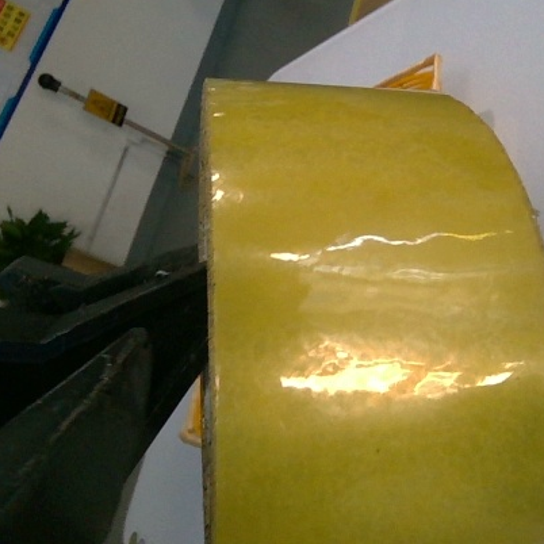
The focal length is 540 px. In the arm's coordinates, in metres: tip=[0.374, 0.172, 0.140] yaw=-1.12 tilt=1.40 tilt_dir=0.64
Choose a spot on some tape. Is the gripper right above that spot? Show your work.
Tape: at (364, 314)
Going straight down, the gripper lands at: (365, 346)
Error right in the picture ≈ 0.013 m
Error up in the picture ≈ -0.007 m, ignoring height (the point only appears above the landing spot because of the viewpoint)
Picture right, in the arm's axes = (cos(yaw), sin(yaw)) = (cos(-1.12), sin(-1.12)) = (0.436, -0.900)
Picture up, in the arm's axes = (-sin(yaw), cos(yaw)) = (0.900, 0.436)
Move = error right * picture right + error up * picture up = 0.013 * (0.436, -0.900) + (-0.007) * (0.900, 0.436) = (-0.001, -0.015) m
Goal = tip + move = (0.374, 0.172) + (-0.001, -0.015) = (0.373, 0.157) m
Length of the move = sqrt((-0.001)^2 + (-0.015)^2) = 0.015 m
Lined up (within 0.02 m)? 0.015 < 0.02, so yes
